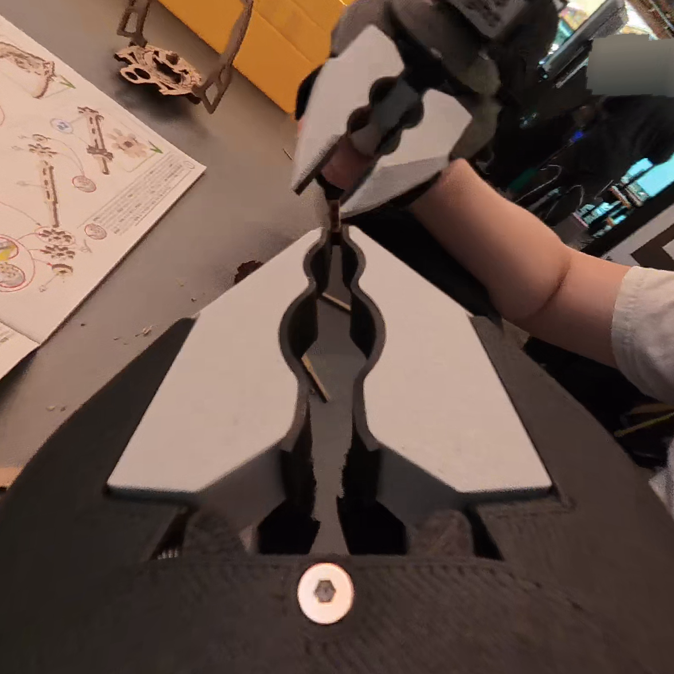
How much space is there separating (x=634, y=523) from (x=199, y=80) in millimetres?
333

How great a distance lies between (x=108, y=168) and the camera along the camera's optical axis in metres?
0.218

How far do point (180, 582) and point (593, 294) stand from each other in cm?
42.7

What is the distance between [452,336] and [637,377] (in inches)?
15.64

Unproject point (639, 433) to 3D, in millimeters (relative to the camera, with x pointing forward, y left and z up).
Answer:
(1054, -669, -197)

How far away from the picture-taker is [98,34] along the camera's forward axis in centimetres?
27.1

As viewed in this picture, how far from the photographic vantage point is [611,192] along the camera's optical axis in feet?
13.305

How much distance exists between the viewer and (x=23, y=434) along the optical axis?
0.144 meters

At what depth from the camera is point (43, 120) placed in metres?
0.207

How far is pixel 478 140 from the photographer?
0.684 ft

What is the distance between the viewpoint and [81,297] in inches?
6.87

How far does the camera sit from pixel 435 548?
0.062 meters

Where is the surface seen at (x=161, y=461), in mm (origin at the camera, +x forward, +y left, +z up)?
(72, 26, -17)

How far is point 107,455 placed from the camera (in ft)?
0.238

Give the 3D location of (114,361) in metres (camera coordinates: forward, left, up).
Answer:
(0.174, 0.082, -0.006)
